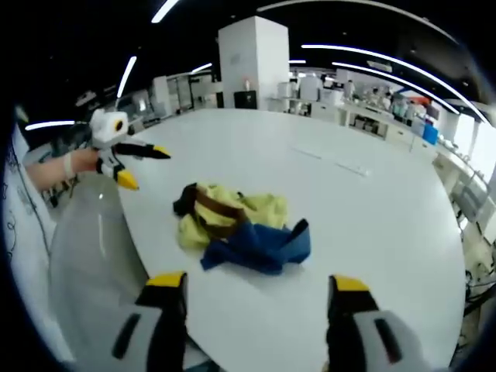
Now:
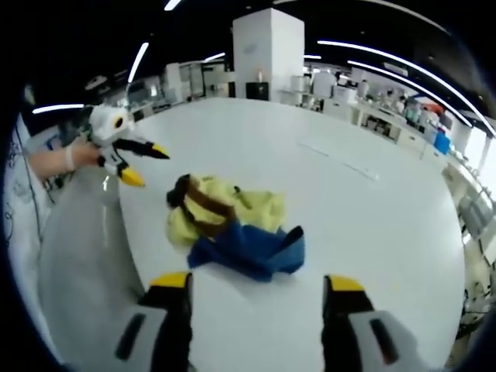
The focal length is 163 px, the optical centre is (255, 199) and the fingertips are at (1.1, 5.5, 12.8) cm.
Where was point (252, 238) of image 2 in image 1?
[262, 235]
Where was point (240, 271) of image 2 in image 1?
[252, 267]
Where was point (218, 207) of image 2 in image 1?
[228, 210]
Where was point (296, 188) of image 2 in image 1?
[294, 189]
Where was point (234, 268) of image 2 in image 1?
[246, 265]
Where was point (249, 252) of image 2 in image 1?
[262, 247]
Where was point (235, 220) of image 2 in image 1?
[246, 220]
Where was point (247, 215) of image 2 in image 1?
[254, 216]
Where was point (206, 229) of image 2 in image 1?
[217, 232]
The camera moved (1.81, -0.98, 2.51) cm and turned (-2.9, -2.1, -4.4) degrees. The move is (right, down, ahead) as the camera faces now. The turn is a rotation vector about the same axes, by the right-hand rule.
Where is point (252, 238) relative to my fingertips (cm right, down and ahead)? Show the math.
Match in image 1: (262, 235)
Lens distortion: small
With the camera's turn undone = (262, 235) rotated by (2.9, 2.1, 4.4) degrees = (265, 227)
Disparity in x = 265 - 252 = 13 px
Pixels from centre = 265 - 255 = 10 px
Depth = (focal length * move right - pixels from centre * move ahead) / disparity = (163 * 1.81 - 10 * 2.51) / 13 = (295.03 - 25.1) / 13 = 269.93 / 13 = 20.8 cm
Right of the camera ≈ -0.5 cm
Down from the camera ≈ 5.1 cm
From the fingertips = (right, down, depth) - fingertips = (-0.5, 5.1, 20.8) - (1.1, 5.5, 12.8) = (-1.6, -0.4, 8.0) cm
If I closed now, would that point be between the fingertips? no
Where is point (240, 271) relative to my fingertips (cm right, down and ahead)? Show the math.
Match in image 1: (252, 267)
Lens distortion: small
With the camera's turn undone = (252, 267) rotated by (2.9, 2.1, 4.4) degrees = (253, 257)
Disparity in y = 257 - 271 = -14 px
Pixels from centre = 257 - 199 = 58 px
Depth = (focal length * move down - pixels from centre * move ahead) / disparity = (163 * (-0.98) - 58 * 2.51) / (-14) = (-159.74 - 145.58) / (-14) = -305.32 / (-14) = 21.8 cm
Right of the camera ≈ -2.2 cm
Down from the camera ≈ 10.4 cm
From the fingertips = (right, down, depth) - fingertips = (-2.2, 10.4, 21.8) - (1.1, 5.5, 12.8) = (-3.3, 4.9, 9.0) cm
If I closed now, would that point be between the fingertips? no
